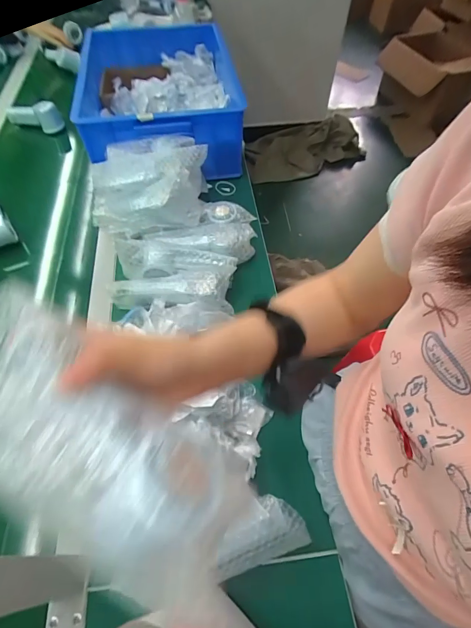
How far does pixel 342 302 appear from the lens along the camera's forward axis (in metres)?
0.35

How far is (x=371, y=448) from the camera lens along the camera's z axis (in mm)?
296

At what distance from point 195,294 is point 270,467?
0.911 feet

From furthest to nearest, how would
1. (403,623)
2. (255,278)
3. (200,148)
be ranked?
(255,278) > (200,148) > (403,623)

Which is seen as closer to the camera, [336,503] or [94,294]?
[336,503]

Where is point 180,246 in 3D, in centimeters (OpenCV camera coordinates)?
(-9.7, -11.9, 61.0)

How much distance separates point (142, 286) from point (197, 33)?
711 millimetres

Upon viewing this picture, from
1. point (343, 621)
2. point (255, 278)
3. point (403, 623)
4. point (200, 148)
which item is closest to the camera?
point (403, 623)

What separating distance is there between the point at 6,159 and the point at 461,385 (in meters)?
1.21

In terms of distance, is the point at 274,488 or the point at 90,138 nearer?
the point at 274,488

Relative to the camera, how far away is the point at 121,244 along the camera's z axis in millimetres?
567

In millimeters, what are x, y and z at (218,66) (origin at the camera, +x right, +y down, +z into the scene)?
(-43, -631, 885)

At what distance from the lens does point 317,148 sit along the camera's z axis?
2.19 m

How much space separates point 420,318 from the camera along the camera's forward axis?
0.21 meters

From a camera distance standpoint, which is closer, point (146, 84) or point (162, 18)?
point (146, 84)

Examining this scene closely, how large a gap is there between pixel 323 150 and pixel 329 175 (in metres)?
0.16

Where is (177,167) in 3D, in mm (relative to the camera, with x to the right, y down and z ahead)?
(-104, -263, 625)

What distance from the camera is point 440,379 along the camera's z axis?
0.19 meters

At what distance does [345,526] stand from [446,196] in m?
0.34

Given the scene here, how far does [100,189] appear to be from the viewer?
2.112ft

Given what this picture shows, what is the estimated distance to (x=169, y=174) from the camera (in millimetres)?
622

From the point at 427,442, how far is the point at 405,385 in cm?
3.4

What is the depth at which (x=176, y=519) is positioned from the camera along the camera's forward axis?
167 mm
